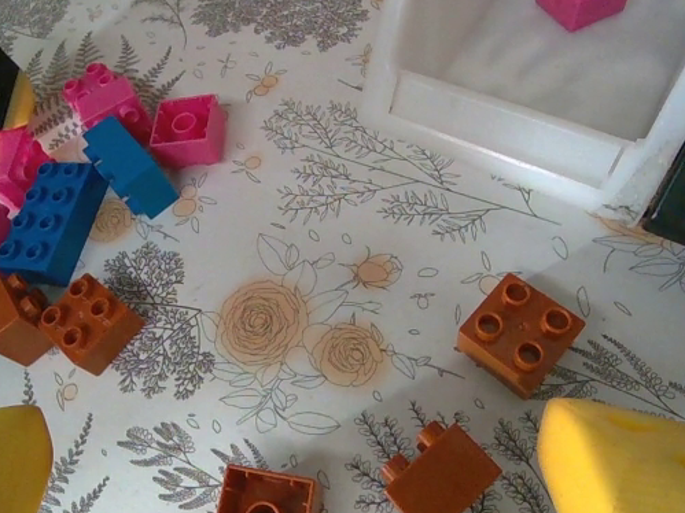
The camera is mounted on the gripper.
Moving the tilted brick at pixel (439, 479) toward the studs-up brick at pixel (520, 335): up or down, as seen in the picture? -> Up
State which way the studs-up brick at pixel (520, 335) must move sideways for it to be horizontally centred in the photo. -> Left
